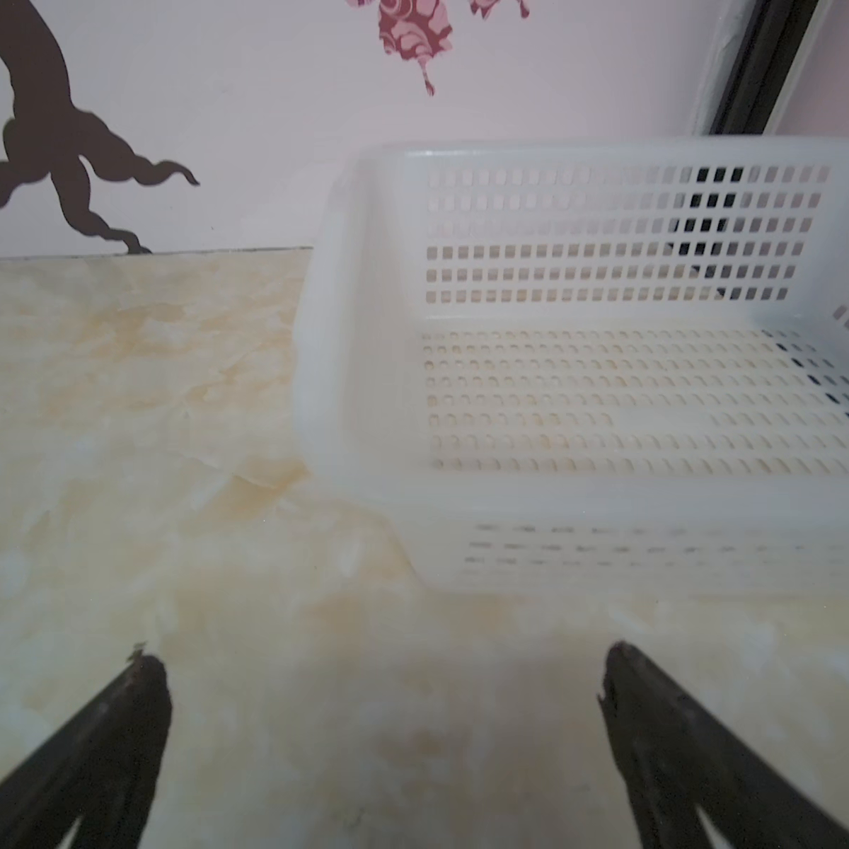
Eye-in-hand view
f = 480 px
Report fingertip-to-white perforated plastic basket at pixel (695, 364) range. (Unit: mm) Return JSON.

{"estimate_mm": 287}

